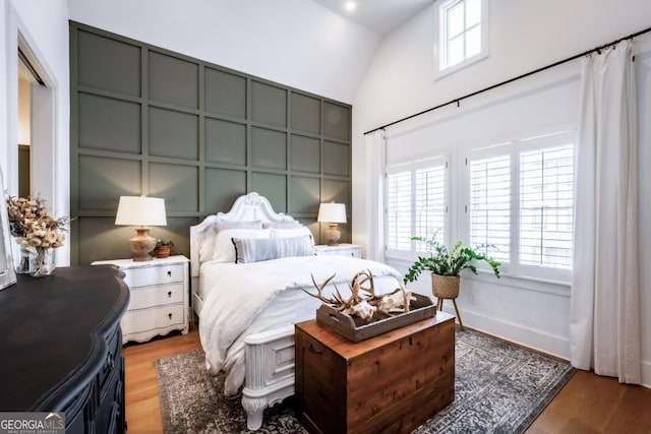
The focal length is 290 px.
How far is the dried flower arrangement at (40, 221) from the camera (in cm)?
126.2
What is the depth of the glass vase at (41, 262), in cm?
126.0
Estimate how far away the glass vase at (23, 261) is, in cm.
125.6
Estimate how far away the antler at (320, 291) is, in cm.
178.3
